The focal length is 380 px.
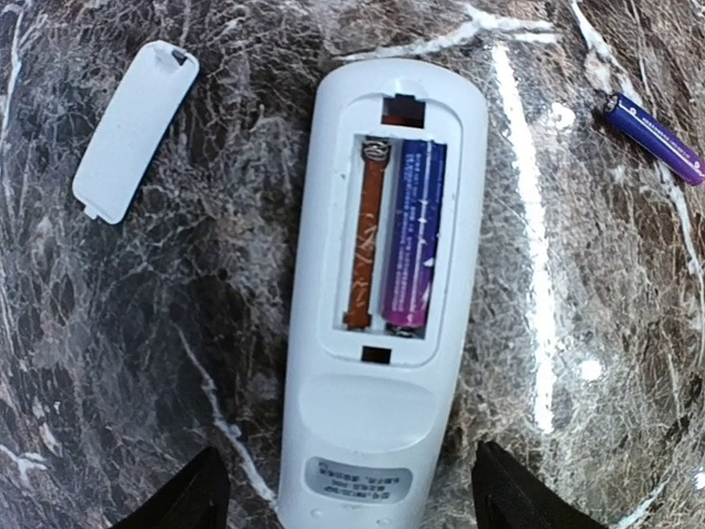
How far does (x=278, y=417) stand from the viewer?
0.109 m

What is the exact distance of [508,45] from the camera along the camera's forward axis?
0.097 meters

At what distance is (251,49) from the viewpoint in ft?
0.338

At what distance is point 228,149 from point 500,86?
83 mm

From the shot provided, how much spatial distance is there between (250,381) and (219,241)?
4.3cm

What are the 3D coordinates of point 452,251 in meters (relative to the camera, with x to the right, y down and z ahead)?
(0.023, -0.003, 0.084)

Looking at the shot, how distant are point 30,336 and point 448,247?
16.2cm

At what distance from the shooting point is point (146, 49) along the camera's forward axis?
0.328ft

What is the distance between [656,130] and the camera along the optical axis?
0.285 feet

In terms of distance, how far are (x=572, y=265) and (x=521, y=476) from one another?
0.062 meters

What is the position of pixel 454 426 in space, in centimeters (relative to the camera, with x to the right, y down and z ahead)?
(3.1, 4.9, 10.6)

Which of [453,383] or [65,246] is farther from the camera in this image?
[65,246]

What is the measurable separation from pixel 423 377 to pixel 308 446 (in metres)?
0.034

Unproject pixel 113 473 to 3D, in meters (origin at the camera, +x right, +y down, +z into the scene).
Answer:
(-0.096, 0.085, 0.117)

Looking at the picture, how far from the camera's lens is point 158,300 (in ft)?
0.361

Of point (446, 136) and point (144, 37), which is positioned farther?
point (144, 37)

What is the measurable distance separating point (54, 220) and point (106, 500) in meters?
0.120

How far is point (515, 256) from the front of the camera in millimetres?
102

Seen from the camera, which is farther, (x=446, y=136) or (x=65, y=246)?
(x=65, y=246)

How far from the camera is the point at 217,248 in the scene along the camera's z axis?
10.7 cm

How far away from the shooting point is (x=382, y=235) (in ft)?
0.279
